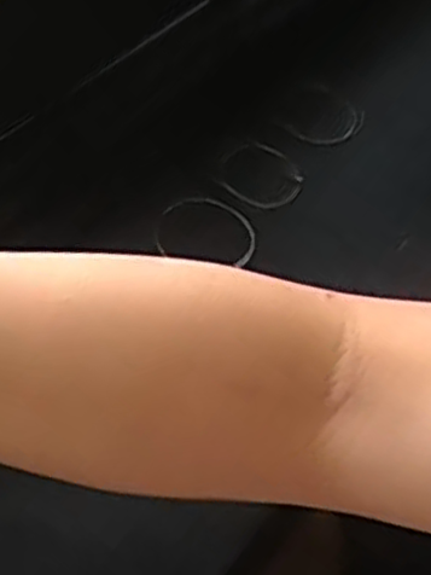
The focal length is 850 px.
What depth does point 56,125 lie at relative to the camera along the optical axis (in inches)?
25.83

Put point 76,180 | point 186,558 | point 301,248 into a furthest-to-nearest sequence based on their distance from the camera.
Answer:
point 76,180, point 301,248, point 186,558

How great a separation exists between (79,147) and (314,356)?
40.8 cm

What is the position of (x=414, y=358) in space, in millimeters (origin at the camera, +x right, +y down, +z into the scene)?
(66, 22, 291)

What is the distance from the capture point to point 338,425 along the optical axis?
302 millimetres

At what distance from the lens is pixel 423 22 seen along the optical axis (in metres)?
1.175

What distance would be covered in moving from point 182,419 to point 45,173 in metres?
0.414

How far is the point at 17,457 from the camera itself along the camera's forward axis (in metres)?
0.319

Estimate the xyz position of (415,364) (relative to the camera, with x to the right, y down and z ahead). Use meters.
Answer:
(0.066, 0.024, 0.290)

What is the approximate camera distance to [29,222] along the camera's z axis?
69.7 cm

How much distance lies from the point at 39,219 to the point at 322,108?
248 millimetres

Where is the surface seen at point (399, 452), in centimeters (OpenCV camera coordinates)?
(6.1, 5.4, 29.7)

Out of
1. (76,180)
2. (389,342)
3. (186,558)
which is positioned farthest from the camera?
(76,180)

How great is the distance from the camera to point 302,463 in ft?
1.023

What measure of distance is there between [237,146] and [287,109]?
0.054m

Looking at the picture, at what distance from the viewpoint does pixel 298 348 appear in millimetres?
302

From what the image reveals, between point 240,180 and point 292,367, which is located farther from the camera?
point 240,180

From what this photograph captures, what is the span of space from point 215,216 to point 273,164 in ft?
0.207

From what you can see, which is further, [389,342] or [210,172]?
[210,172]

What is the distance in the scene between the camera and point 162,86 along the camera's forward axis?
24.76 inches

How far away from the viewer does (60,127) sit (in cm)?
65.5

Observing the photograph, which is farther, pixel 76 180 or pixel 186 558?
pixel 76 180

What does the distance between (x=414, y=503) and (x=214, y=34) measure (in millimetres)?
416
